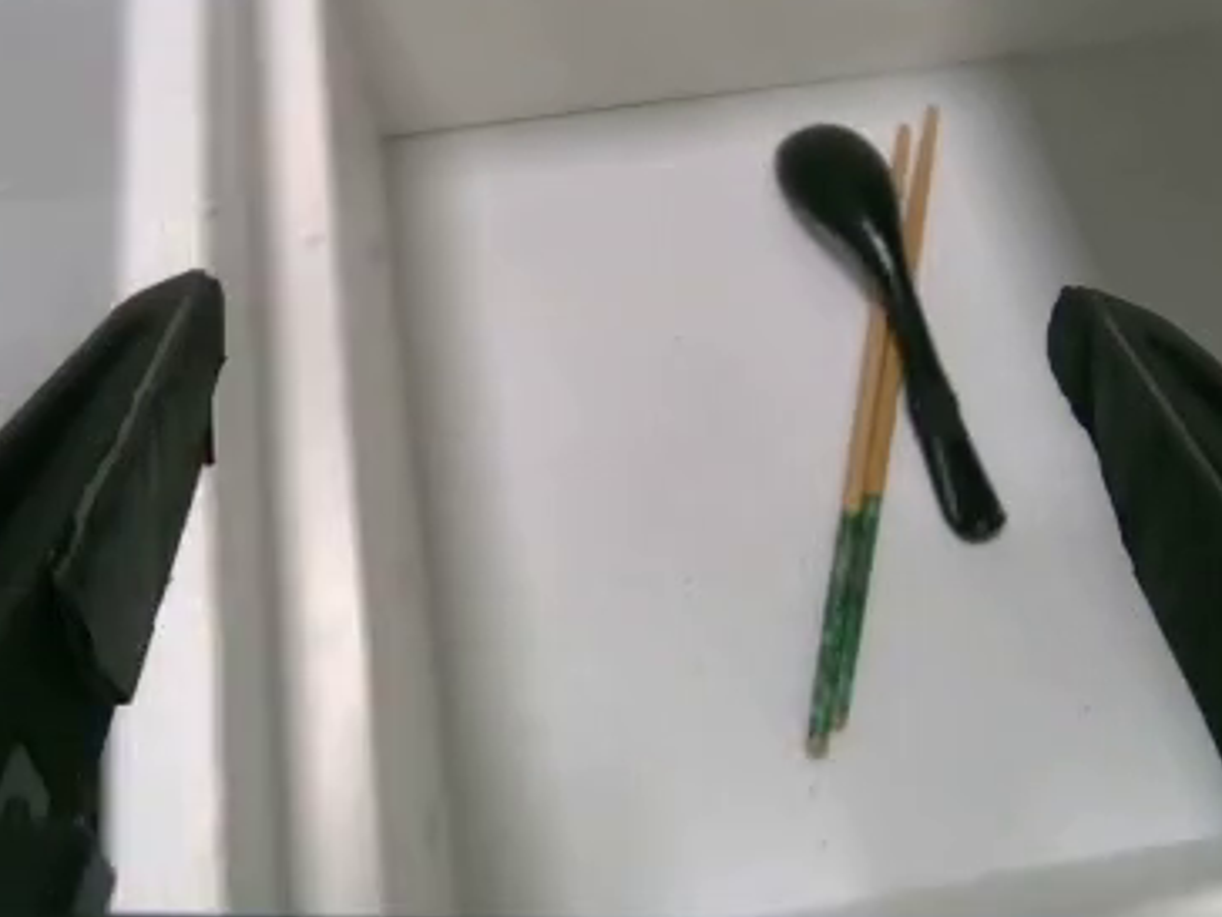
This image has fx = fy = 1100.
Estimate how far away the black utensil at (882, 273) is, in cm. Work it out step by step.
Physical span ~ 15.4 cm
Edge pixels: (811, 129), (1003, 517)
Apparent span = sqrt((1003 - 811)**2 + (517 - 129)**2) = 433 px
Distance = focal length * physical span / apparent span = 1100 * 15.4 / 433 = 39.1 cm
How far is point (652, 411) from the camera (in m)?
0.383
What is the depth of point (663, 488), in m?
0.370
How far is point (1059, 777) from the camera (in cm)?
32.5
